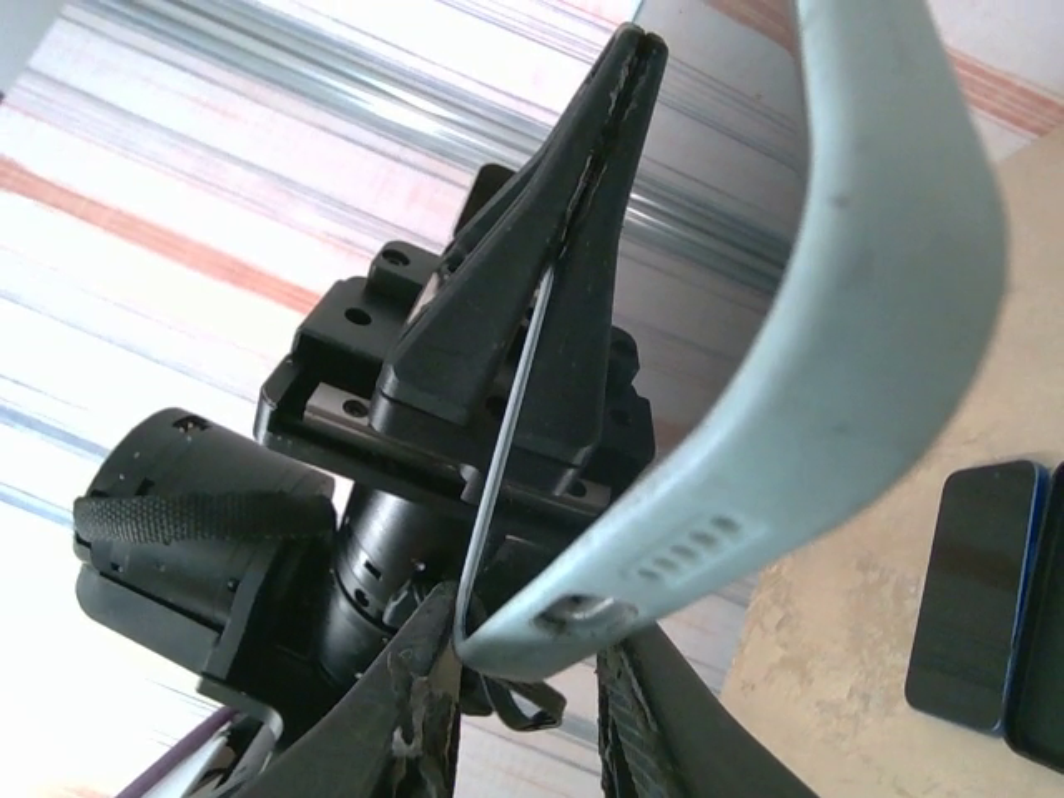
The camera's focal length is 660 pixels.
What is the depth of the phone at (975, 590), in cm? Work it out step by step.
Actual span ≈ 14.5 cm
Edge pixels: (951, 720), (999, 464)
Span in pixels = √((999 - 951)² + (720 - 464)²) = 260 px
Depth = focal length · actual span / span in pixels = 660 · 14.5 / 260 = 36.8 cm
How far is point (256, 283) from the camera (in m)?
0.707
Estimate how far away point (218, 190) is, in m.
0.720
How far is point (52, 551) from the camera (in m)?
0.641
